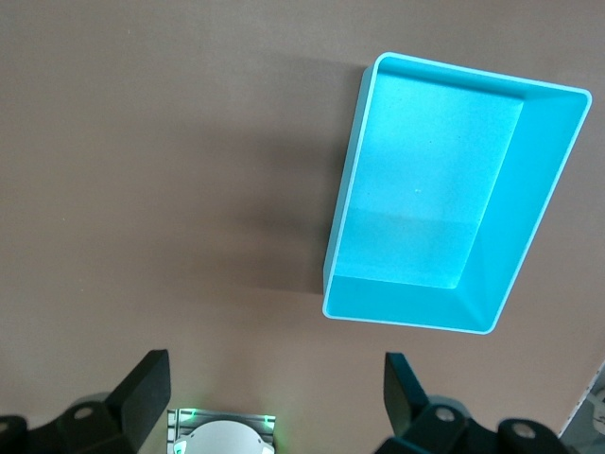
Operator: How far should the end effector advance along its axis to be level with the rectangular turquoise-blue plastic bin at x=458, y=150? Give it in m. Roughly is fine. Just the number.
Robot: 0.35
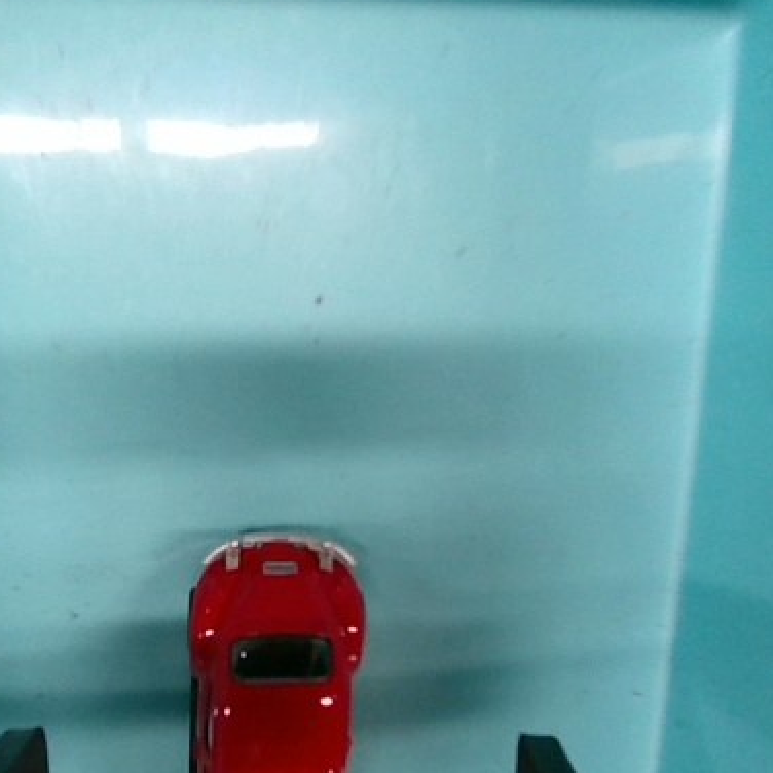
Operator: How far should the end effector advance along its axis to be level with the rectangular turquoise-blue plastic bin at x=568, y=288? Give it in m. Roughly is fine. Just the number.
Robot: 0.06
